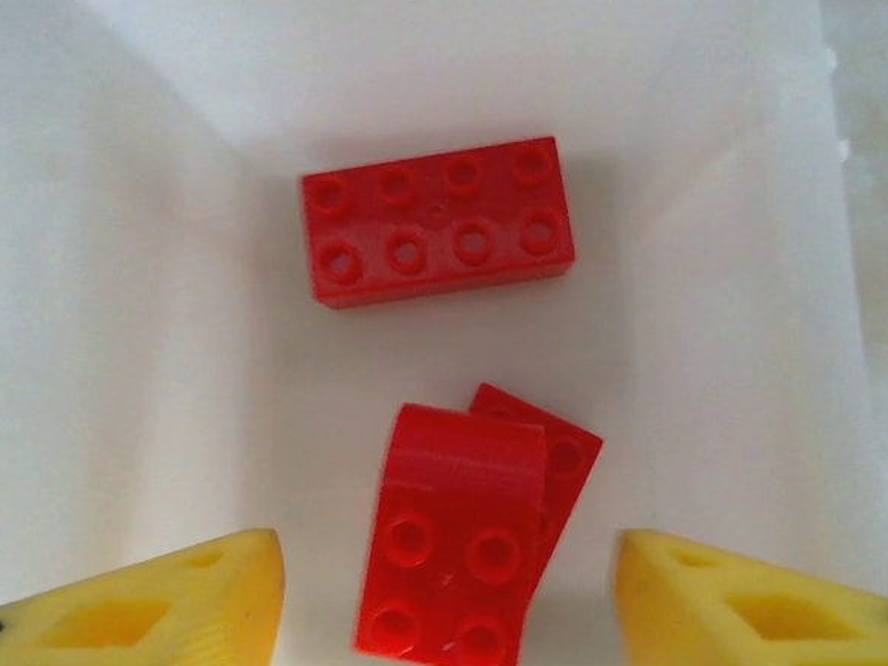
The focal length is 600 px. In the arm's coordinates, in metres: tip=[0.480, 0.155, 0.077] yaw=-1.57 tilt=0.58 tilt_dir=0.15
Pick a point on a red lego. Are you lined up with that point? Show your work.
Red lego: at (465, 219)
Spot straight below the gripper: (462, 536)
Gap right in the picture ~ 0.000 m
Gap up in the picture ~ 0.068 m
Picture right, in the arm's axes = (cos(yaw), sin(yaw)) = (cos(-1.57), sin(-1.57)) = (0.001, -1.000)
Picture up, in the arm's axes = (-sin(yaw), cos(yaw)) = (1.000, 0.001)
Move = gap right * picture right + gap up * picture up = 0.000 * (0.001, -1.000) + 0.068 * (1.000, 0.001) = (0.068, 0.000) m
Target = tip + move = (0.480, 0.155) + (0.068, 0.000) = (0.548, 0.155) m
Distance to move = sqrt(0.068**2 + 0.000**2) = 0.068 m
Lined up (within 0.02 m)? 0.068 >= 0.02, so no
